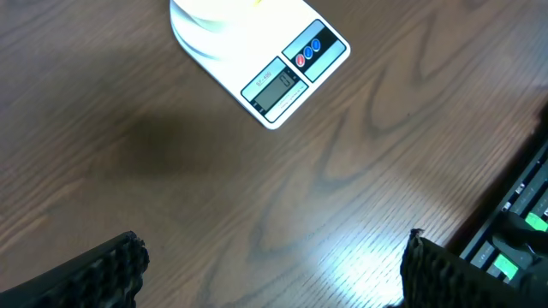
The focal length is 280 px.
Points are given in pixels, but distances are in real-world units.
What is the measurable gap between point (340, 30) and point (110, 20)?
1.016ft

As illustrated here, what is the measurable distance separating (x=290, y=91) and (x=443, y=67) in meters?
0.212

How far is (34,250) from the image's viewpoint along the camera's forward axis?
0.322 meters

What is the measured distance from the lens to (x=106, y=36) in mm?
367

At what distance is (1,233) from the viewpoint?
12.76 inches

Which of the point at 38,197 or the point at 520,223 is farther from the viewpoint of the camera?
the point at 38,197

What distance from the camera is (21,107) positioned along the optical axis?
349 mm

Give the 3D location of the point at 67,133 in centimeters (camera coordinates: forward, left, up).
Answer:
(34.5, 26.2, 2.5)

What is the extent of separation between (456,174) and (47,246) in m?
0.502

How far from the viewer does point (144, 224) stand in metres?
0.329

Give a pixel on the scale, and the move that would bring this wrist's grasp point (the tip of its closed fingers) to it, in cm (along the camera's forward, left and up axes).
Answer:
(282,77), offset (24.6, -0.9, 12.8)

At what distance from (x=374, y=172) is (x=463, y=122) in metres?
0.137

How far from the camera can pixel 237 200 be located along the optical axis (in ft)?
1.100

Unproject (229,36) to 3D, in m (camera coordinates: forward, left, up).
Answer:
(0.330, 0.055, 0.140)

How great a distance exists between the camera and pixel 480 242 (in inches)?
12.36

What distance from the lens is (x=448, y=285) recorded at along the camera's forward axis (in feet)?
0.250

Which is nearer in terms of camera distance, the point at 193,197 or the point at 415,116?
the point at 193,197
